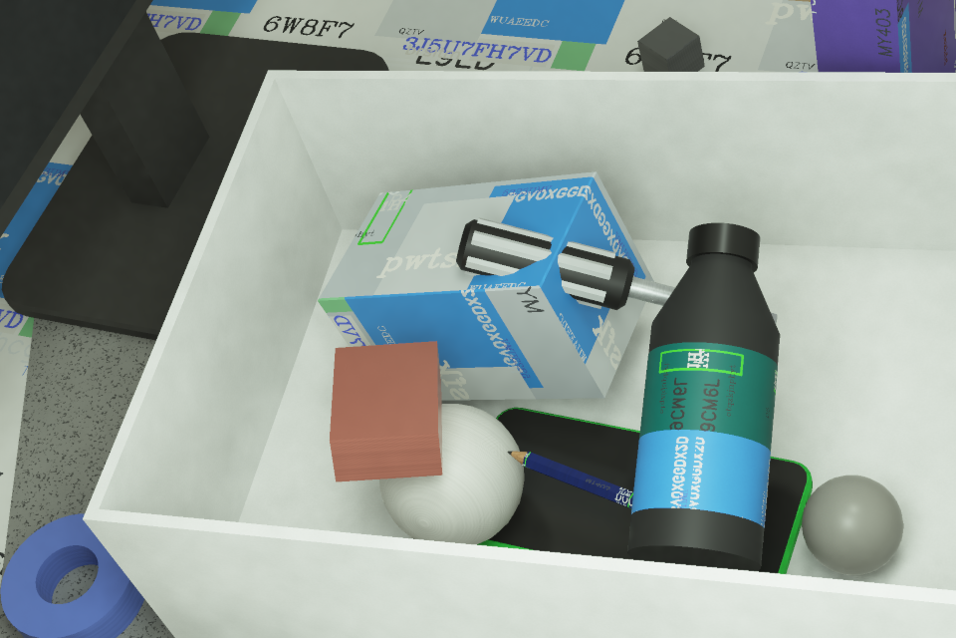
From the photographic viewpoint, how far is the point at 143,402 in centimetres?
75.5

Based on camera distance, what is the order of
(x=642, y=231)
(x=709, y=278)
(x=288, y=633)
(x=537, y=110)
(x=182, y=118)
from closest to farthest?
(x=709, y=278), (x=288, y=633), (x=537, y=110), (x=642, y=231), (x=182, y=118)

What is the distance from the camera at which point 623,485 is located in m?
0.801

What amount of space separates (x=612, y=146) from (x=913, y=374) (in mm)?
180

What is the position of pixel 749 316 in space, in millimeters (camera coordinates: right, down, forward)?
(109, -1, 698)

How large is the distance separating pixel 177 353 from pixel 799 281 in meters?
0.306

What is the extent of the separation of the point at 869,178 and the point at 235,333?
31.1 cm

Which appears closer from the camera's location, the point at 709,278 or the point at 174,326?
the point at 709,278

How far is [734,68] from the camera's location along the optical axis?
96.5 centimetres

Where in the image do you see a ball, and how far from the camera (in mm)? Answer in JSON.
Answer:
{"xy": [852, 524], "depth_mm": 726}

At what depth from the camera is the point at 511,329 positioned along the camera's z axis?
0.781 metres

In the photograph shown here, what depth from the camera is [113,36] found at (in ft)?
2.943

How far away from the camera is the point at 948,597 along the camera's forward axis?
61.3 centimetres

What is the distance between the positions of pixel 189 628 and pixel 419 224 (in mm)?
216

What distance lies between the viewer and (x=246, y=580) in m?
0.734

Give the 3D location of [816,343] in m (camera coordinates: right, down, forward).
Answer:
(0.162, 0.012, 0.835)

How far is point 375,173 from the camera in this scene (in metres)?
0.906

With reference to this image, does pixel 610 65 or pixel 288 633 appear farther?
pixel 610 65

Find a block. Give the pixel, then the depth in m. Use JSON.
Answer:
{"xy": [671, 49], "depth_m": 0.950}
